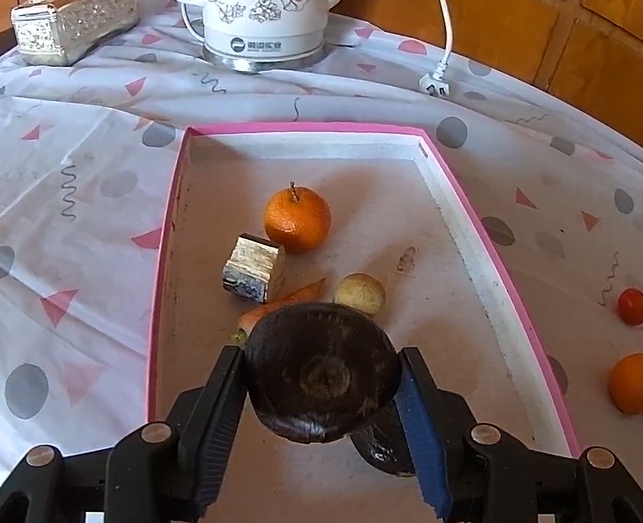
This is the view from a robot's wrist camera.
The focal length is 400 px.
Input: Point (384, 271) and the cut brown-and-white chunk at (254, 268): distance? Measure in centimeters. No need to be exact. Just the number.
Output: 9
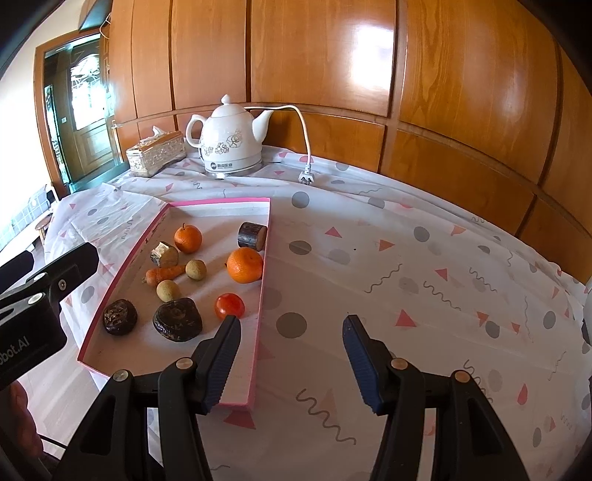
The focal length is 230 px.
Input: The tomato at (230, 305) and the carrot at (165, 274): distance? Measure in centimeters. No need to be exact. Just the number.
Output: 10
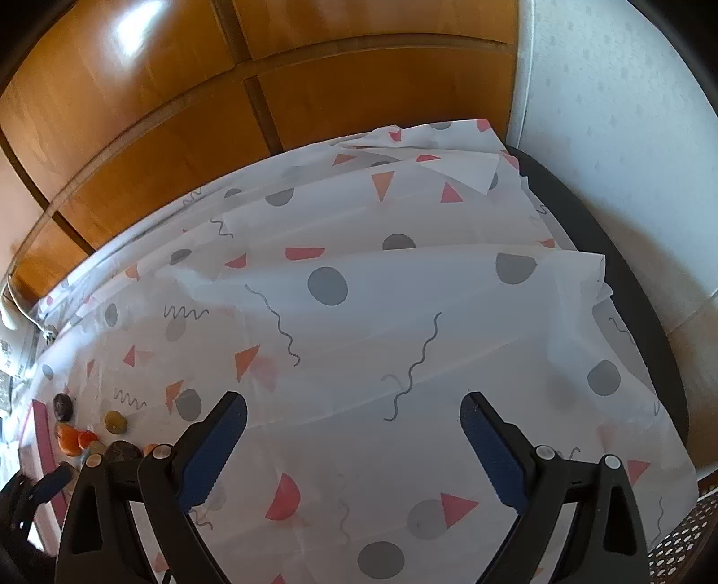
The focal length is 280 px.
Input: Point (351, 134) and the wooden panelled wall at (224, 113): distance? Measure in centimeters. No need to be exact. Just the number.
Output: 17
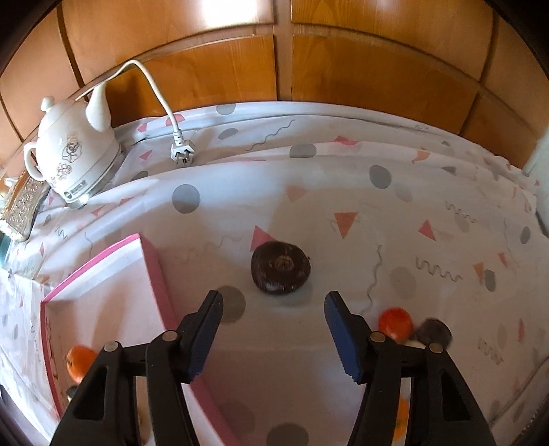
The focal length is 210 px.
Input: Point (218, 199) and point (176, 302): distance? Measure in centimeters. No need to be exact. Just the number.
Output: 11
